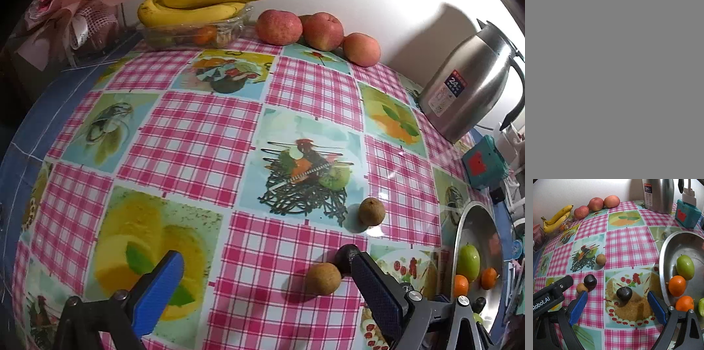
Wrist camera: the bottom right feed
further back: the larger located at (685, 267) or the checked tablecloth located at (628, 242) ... the checked tablecloth
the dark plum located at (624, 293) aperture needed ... 25mm
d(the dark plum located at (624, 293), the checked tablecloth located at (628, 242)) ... 121mm
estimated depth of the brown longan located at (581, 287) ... 142mm
